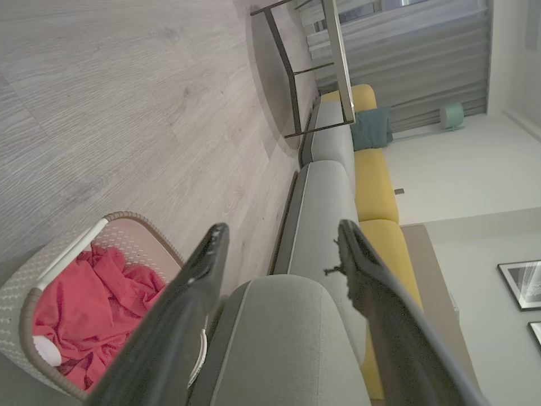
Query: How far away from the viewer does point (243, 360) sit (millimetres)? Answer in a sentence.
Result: Seen from the camera, point (243, 360) lies at a depth of 635 mm.
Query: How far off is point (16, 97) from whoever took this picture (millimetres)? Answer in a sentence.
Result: From where the picture was taken, point (16, 97) is about 445 mm away.
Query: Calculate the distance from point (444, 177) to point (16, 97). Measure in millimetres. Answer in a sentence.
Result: The vector from point (444, 177) to point (16, 97) has a length of 3350 mm.
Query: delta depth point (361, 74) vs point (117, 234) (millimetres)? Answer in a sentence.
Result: With point (117, 234) set to zero depth, point (361, 74) sits at 3267 mm.
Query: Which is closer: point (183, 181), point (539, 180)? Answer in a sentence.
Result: Between point (183, 181) and point (539, 180), the lens is nearest to point (183, 181).
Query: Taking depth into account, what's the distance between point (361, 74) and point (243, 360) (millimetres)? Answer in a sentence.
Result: Point (361, 74) and point (243, 360) sit about 4034 mm from each other.
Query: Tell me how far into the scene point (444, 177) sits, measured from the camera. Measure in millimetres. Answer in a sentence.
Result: Point (444, 177) sits 2863 mm from the camera.
